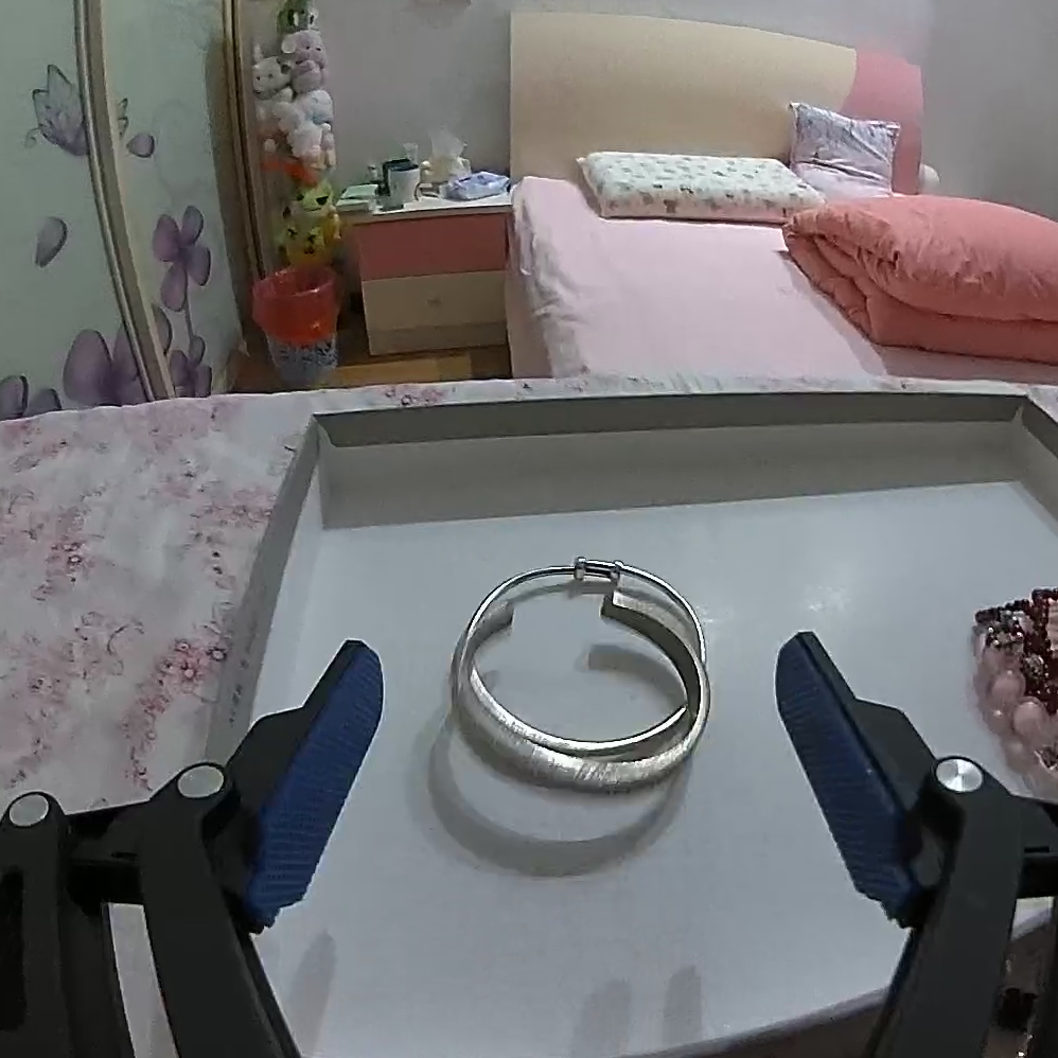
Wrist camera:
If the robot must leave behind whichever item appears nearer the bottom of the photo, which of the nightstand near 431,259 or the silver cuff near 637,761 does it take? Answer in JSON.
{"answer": "the nightstand"}
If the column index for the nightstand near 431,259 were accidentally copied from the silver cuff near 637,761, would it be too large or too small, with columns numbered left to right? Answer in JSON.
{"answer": "too large"}
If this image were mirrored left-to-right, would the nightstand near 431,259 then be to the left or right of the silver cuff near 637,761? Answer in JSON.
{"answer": "right"}
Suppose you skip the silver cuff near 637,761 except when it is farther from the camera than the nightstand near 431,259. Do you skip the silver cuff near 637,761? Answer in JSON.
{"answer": "yes"}
